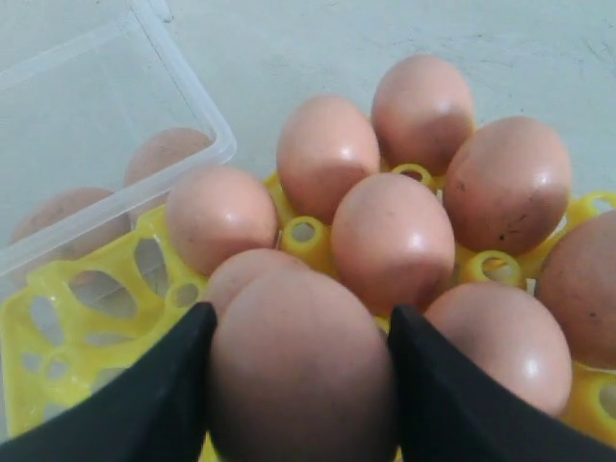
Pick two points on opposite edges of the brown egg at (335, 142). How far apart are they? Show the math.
Physical span ≈ 4.4 cm
Edge pixels: (286, 194), (362, 114)
Apparent span = √((362 - 286)² + (194 - 114)²) = 110 px
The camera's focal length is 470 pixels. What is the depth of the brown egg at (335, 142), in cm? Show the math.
Distance from the camera = focal length · physical span / apparent span = 470 · 4.4 / 110 = 18.8 cm
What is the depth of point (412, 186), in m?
0.15
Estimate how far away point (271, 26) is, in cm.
35.0
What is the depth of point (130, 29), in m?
0.38
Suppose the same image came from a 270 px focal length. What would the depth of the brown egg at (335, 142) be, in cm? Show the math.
Distance from the camera = focal length · physical span / apparent span = 270 · 4.4 / 110 = 10.8 cm
